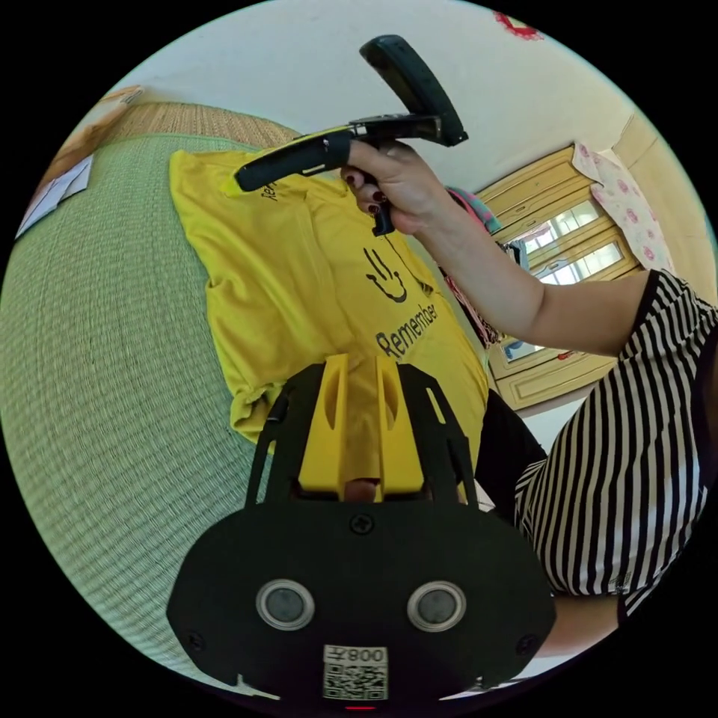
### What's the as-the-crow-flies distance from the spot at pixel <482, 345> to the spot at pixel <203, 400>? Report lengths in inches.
Approx. 54.4 in

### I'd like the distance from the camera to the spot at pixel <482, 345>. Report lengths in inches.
Approx. 46.8 in

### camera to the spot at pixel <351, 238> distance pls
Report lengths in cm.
Approx. 43.9 cm

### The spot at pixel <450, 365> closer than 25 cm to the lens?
No

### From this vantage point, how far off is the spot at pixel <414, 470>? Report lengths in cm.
Approx. 6.6 cm

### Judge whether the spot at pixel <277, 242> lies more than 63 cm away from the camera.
No

